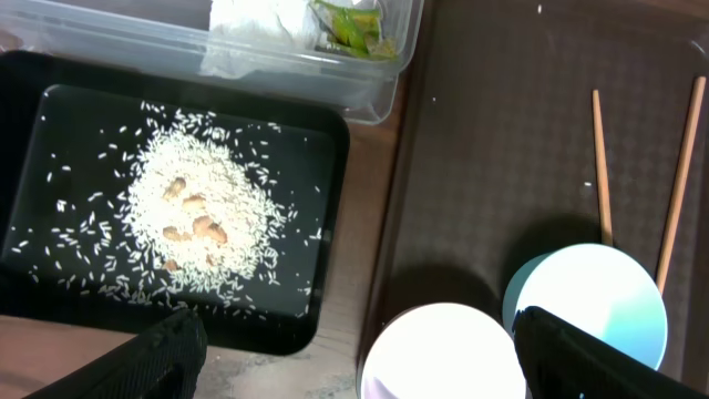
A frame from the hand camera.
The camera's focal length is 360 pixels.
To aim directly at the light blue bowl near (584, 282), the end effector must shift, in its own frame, down.
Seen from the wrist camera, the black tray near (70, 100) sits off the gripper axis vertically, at 1.6cm up.
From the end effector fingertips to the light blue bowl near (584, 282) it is 28.3cm.
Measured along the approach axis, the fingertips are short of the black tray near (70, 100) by 23.6cm.
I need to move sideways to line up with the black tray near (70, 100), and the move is 24.2cm to the left.
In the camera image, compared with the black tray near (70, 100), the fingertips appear lower.
